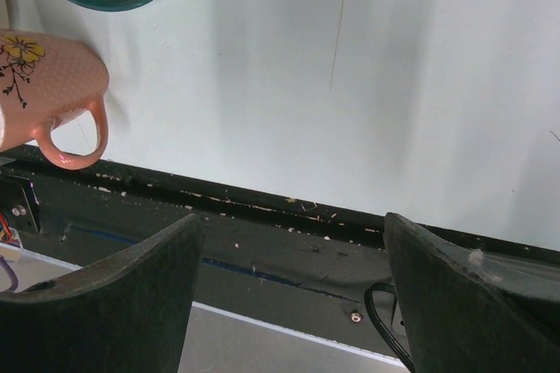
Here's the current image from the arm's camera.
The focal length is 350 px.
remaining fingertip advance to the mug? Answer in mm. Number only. 114
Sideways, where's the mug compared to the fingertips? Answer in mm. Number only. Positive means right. -174
